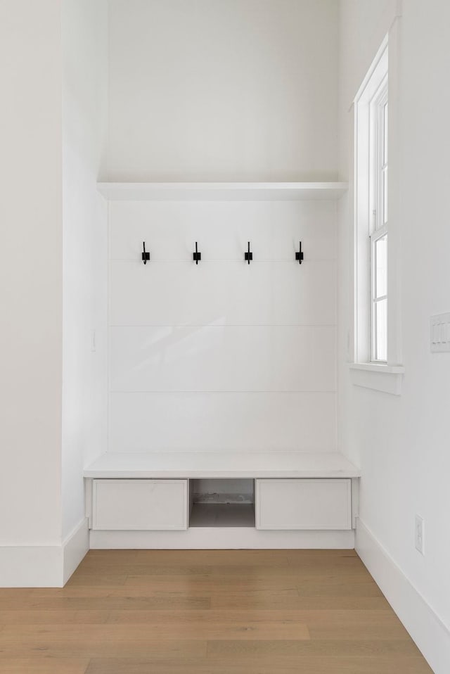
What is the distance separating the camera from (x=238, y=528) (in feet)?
9.43

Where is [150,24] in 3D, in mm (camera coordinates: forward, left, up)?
(3371, 467, 1946)

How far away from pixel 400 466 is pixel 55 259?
173 centimetres

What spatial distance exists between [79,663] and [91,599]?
469mm

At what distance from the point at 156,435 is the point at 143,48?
240cm

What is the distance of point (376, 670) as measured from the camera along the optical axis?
1798mm

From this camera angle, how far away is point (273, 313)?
3.33m

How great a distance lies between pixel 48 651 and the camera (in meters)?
1.93

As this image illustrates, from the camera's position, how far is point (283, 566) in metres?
2.66

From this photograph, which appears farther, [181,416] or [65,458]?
[181,416]

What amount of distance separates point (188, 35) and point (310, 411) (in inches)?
96.8

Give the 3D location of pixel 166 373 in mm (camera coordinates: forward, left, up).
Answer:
(3318, 356, -227)

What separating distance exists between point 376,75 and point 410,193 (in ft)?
2.90

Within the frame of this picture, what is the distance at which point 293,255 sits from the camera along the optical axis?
3.34m

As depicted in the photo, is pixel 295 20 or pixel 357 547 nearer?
pixel 357 547

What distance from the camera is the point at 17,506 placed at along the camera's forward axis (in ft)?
8.01

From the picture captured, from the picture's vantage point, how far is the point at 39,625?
6.90ft

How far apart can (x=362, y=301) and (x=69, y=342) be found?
4.97 feet

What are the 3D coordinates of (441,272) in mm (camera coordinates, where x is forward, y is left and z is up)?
(1726, -693, 205)

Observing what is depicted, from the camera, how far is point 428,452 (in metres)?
1.84
